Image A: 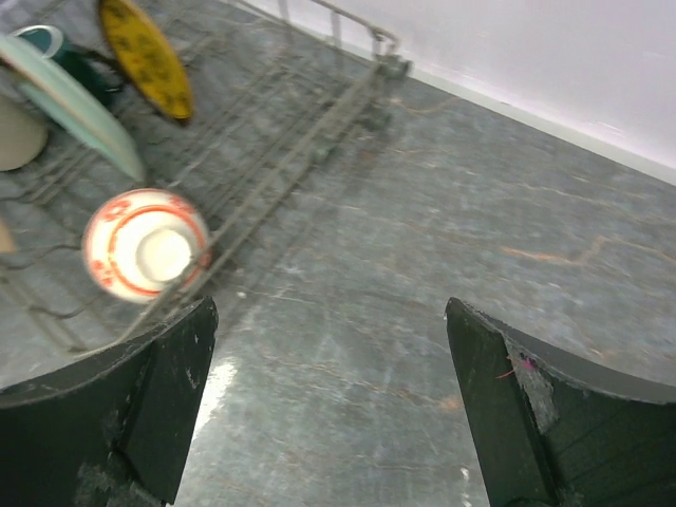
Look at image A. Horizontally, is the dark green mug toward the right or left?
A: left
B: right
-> A: left
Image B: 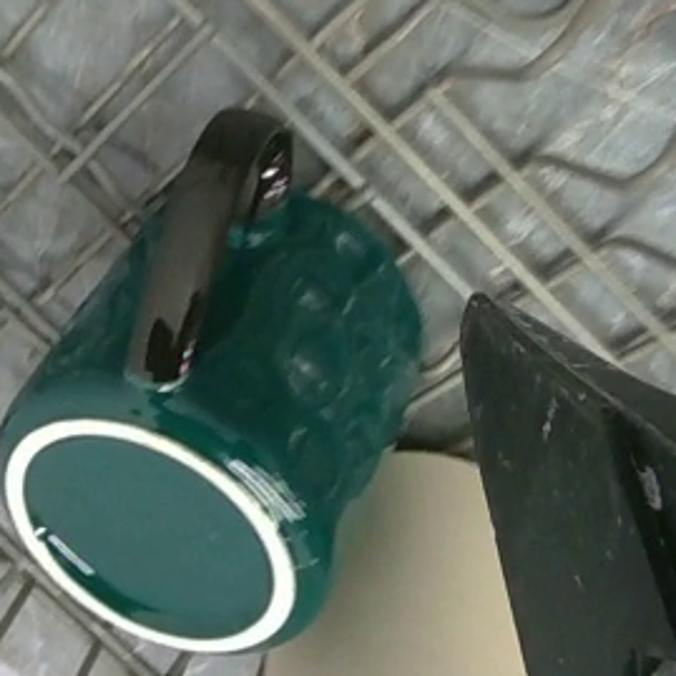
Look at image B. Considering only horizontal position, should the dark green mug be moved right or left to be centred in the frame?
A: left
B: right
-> B: right
